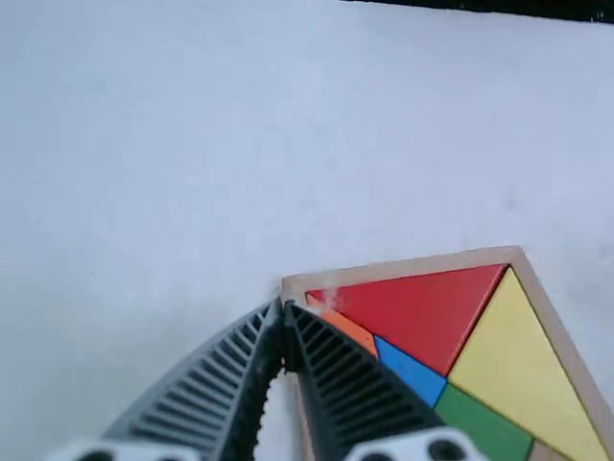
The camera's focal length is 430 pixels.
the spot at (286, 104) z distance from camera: 28.3 cm
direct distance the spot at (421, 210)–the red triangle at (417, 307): 5.9 cm
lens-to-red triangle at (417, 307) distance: 19.6 cm
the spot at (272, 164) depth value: 24.9 cm
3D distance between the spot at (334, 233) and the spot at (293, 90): 12.2 cm
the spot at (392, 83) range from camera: 30.2 cm
